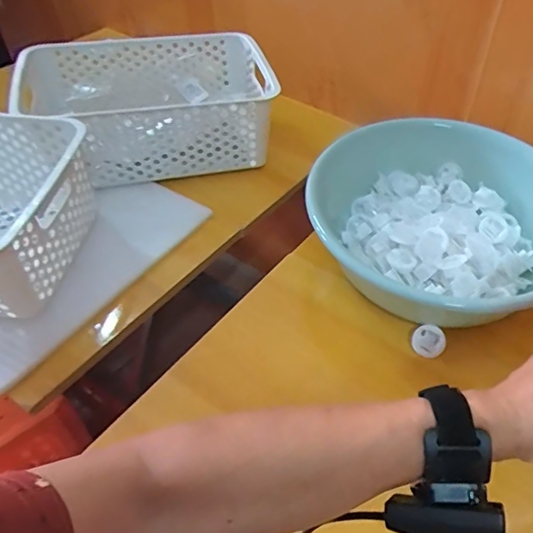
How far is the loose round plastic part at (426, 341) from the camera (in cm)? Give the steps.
Edge pixels: (410, 341), (446, 341)
True size: about 3.8 cm
Size in the image = 446 - 410 = 36 px
Focal length: about 500 px
Distance from the camera = focal length * true size / size in the image = 500 * 3.8 / 36 = 52.8 cm
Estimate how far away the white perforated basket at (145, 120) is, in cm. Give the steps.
Edge pixels: (8, 109), (280, 91)
True size: about 37.2 cm
Size in the image = sqrt((280 - 8)^2 + (109 - 91)^2) = 273 px
Distance from the camera = focal length * true size / size in the image = 500 * 37.2 / 273 = 68.1 cm
